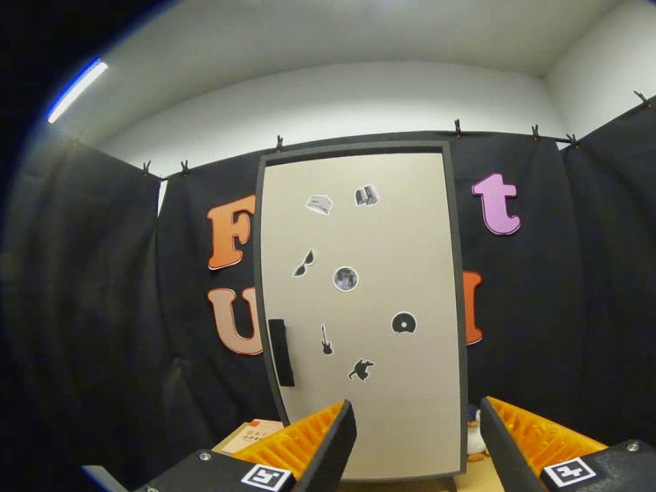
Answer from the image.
[request] Which of point 368,76 and point 545,415 is the camera farther from?
[reply] point 368,76
[request] Is point 594,298 farther from the camera than point 413,264, or is it the other way around?
[reply] point 594,298
[request] Given point 190,266 and point 379,252, return the one closer to the camera.
[reply] point 379,252
[request] Would point 459,249 be more than 21 centimetres from the camera in this shot? True or false?
[reply] true
[request] Point 379,252 from point 459,249, distance? I need it in cm. Number only.
[reply] 14
[request] Between point 190,266 and point 368,76, how far is it? I need it in cm. Number only.
[reply] 154
